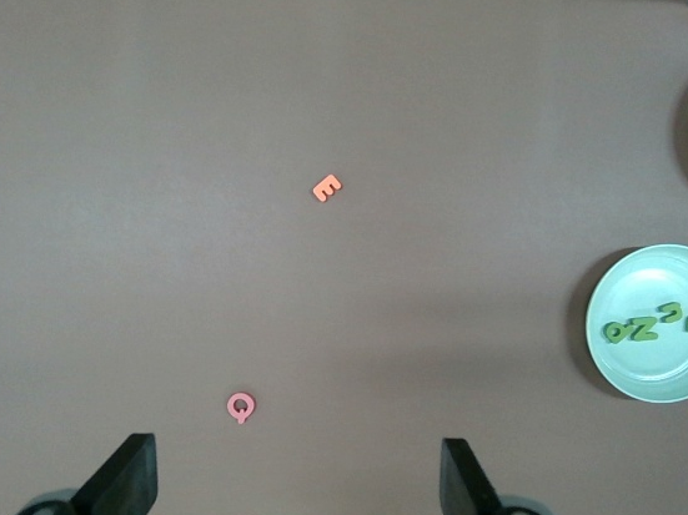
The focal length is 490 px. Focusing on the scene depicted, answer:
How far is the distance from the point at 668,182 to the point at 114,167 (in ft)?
2.287

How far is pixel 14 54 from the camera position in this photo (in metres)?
0.580

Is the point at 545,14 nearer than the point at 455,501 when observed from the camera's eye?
No

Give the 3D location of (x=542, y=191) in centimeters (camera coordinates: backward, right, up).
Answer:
(-62.0, 25.0, 8.3)

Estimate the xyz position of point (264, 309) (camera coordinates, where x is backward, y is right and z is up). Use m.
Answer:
(-0.599, -0.100, -0.066)

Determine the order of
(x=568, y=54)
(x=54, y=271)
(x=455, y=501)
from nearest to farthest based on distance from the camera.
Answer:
(x=455, y=501)
(x=54, y=271)
(x=568, y=54)

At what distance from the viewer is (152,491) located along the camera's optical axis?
0.143 meters

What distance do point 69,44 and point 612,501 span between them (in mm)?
899

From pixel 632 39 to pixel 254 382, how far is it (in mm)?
641

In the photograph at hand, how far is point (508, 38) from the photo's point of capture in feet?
2.022

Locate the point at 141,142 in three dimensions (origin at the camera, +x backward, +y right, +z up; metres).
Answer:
(-0.590, -0.248, 0.140)

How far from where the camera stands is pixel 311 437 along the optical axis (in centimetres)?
60.3

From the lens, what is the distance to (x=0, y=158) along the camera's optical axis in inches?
22.80

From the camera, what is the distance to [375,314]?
0.607 meters

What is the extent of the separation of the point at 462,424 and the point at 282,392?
234mm

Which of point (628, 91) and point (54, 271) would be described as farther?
point (628, 91)

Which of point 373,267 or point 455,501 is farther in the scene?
point 373,267

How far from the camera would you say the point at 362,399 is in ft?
1.990

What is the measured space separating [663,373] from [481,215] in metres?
0.314

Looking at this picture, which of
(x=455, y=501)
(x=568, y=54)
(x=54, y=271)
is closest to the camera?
(x=455, y=501)

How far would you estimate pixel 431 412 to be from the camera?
61.2 centimetres

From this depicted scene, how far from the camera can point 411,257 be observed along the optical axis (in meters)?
0.610

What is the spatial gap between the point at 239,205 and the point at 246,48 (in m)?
0.192
